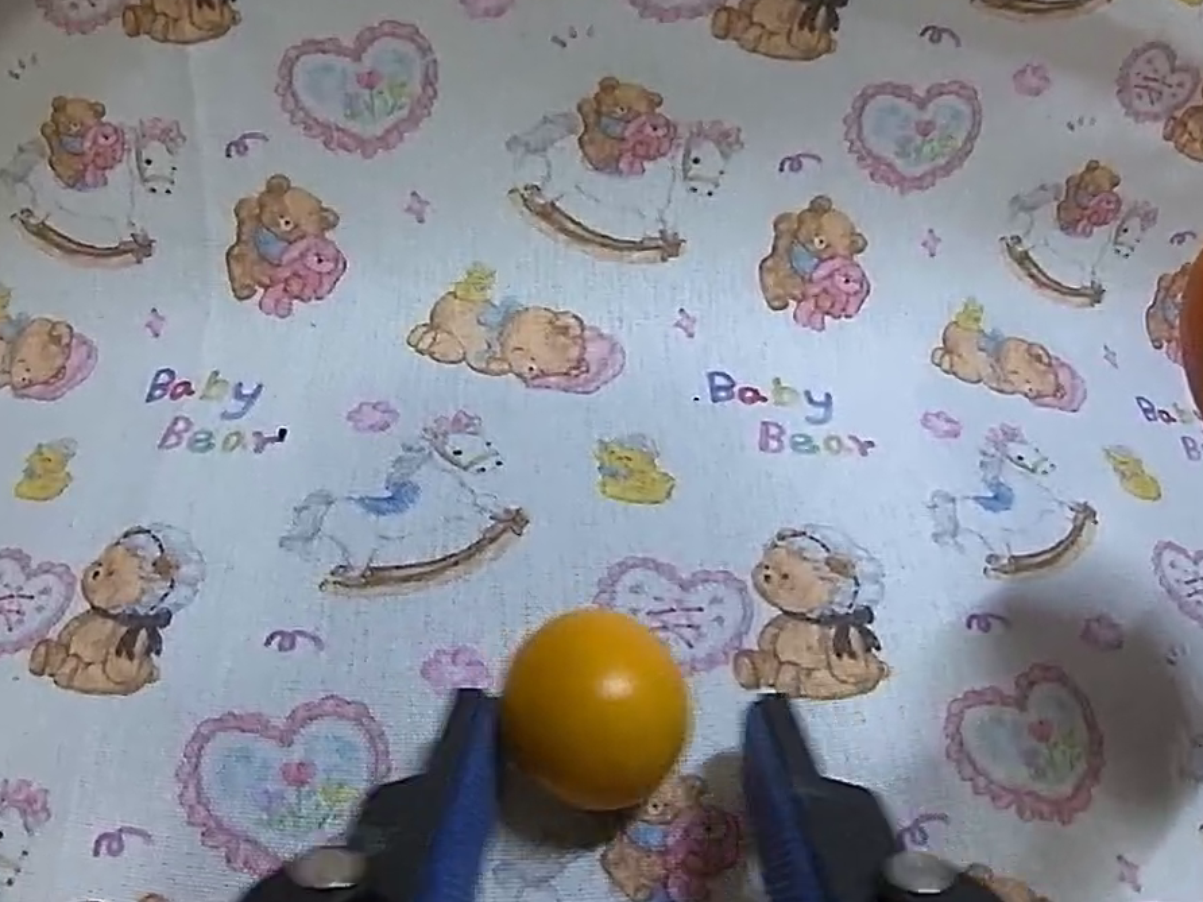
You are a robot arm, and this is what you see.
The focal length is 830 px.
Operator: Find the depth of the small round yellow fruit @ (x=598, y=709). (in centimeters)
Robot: I'd say 10.8 cm.
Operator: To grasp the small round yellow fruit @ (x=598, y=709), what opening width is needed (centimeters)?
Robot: My estimate is 2.8 cm.
